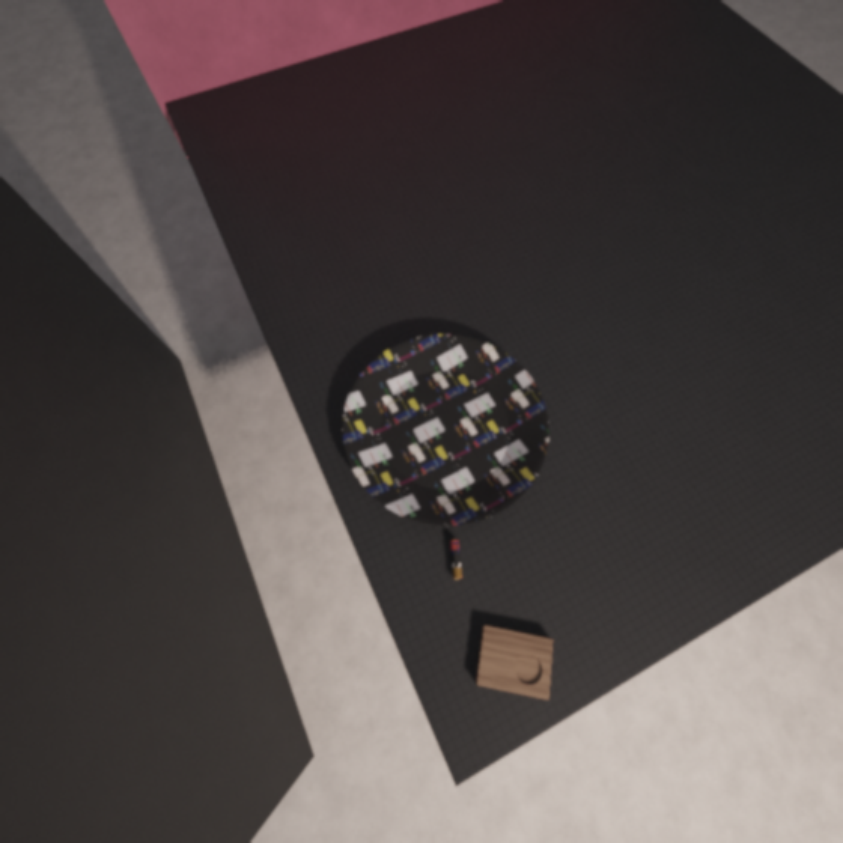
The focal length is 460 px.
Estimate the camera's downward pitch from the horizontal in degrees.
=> 68
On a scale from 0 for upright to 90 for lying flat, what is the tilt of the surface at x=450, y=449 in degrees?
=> 90
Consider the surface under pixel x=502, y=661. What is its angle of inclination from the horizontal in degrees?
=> 0
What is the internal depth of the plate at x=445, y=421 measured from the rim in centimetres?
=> 1.8
